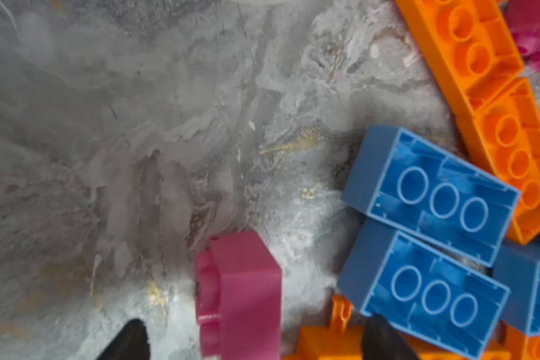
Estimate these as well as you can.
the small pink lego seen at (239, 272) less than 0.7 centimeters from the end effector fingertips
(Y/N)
N.
